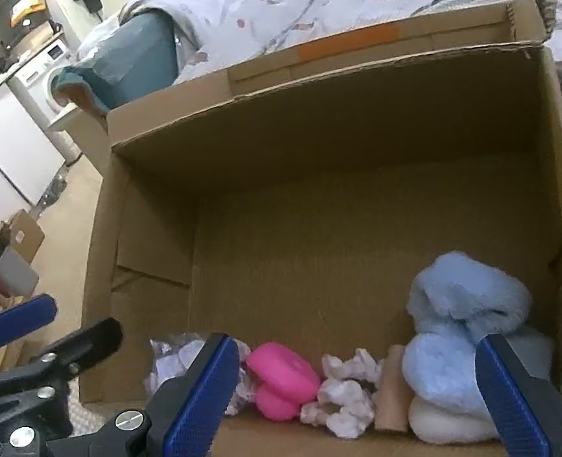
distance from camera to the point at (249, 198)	32.1 cm.
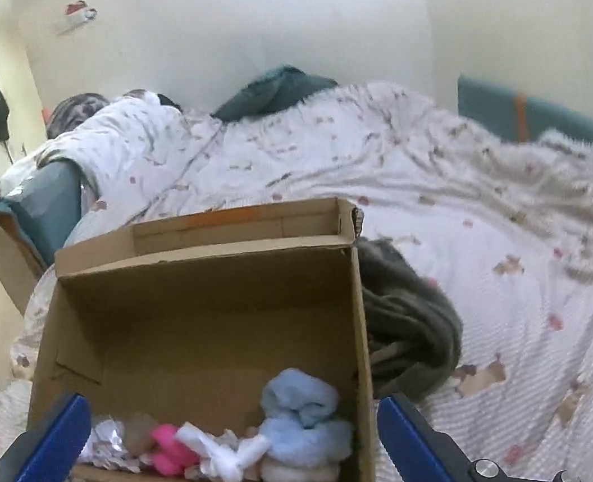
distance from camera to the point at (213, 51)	145.7 cm.
